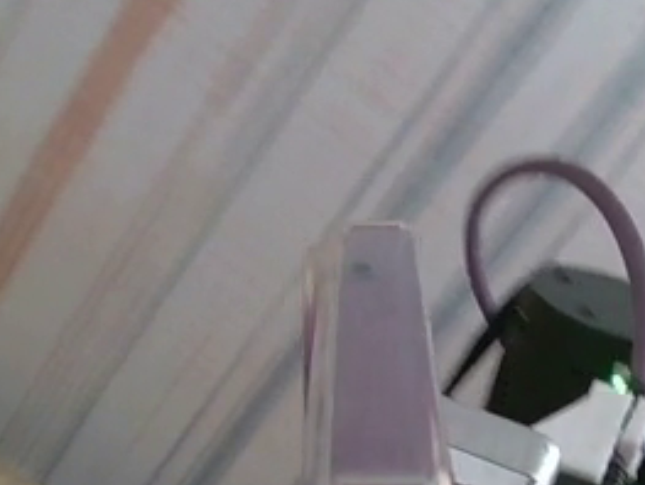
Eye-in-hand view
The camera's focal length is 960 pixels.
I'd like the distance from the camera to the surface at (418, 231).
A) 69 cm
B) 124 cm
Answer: A
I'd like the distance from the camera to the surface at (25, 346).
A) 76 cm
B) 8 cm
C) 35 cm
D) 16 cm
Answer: A
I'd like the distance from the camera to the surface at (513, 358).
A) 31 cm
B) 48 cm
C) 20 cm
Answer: A
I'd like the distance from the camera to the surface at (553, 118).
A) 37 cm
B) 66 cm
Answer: B
